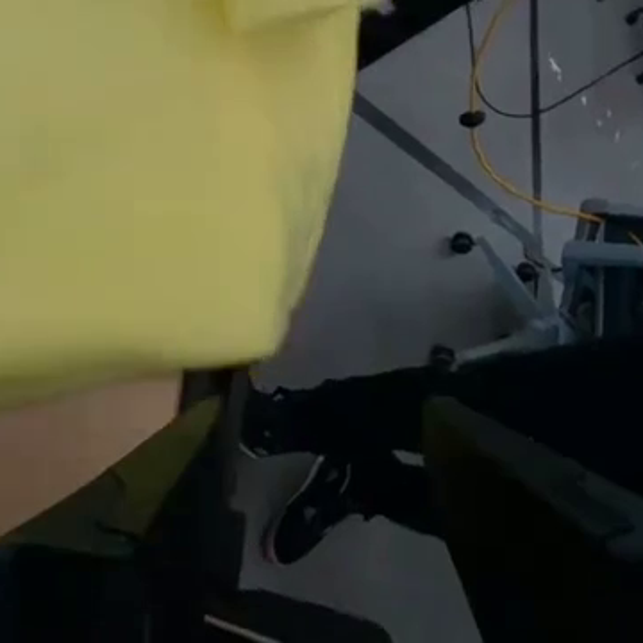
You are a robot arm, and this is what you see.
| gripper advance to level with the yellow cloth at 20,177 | 3.4 centimeters. |
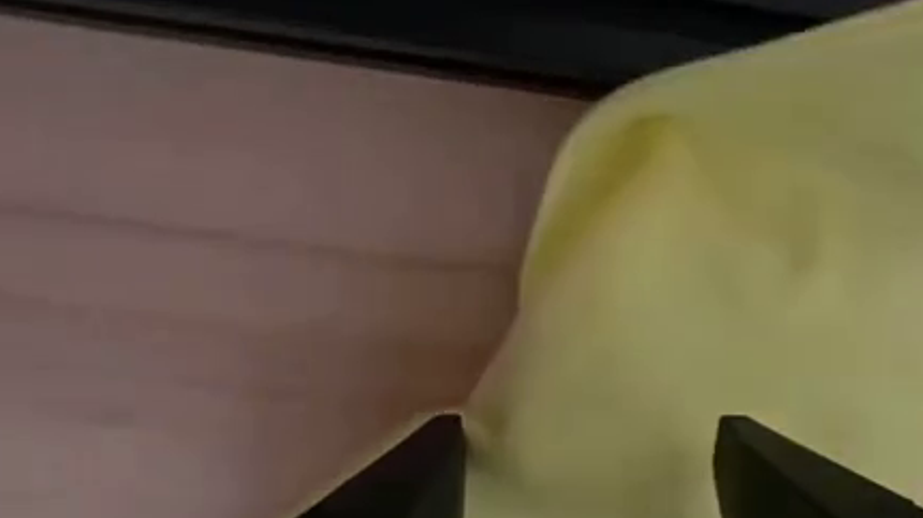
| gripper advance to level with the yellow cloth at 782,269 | 2.5 centimeters. |
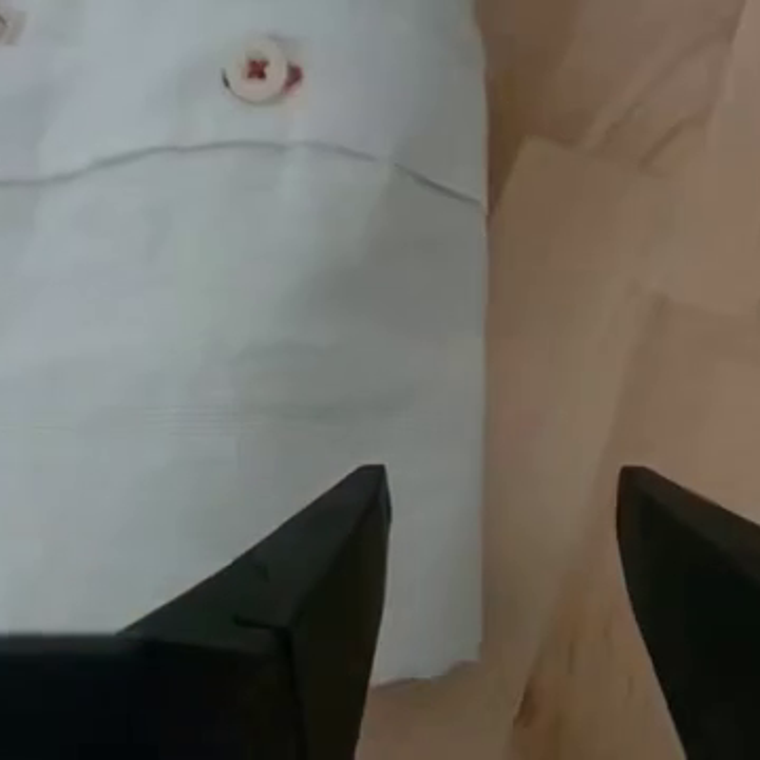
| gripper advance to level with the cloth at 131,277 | 4.7 centimeters. |
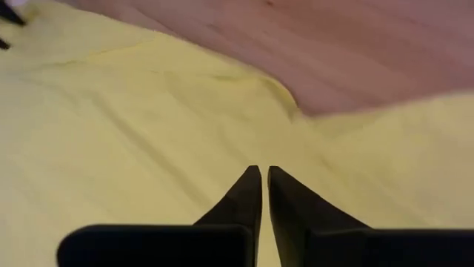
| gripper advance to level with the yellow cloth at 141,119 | 16.3 centimeters. |
